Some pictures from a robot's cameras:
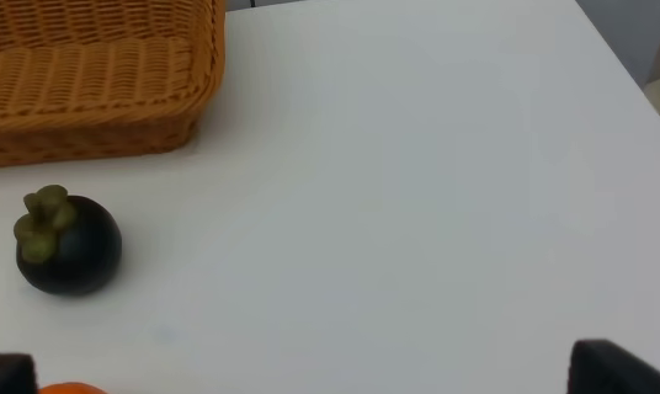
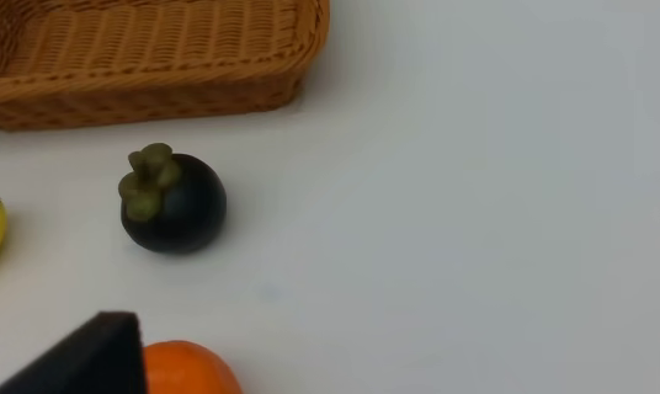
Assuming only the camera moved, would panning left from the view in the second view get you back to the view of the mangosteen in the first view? No.
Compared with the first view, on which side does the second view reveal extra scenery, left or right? Left.
